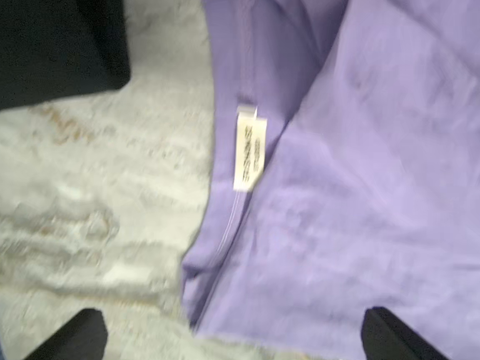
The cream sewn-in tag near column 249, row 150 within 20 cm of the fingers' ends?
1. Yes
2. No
1
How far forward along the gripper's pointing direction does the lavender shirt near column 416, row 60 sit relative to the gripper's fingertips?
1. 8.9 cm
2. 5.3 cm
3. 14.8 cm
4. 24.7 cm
1
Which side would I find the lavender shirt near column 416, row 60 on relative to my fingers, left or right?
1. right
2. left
1
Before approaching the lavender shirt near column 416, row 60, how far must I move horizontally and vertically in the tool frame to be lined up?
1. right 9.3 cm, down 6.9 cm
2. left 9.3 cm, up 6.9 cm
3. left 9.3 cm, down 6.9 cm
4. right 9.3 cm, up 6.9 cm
4
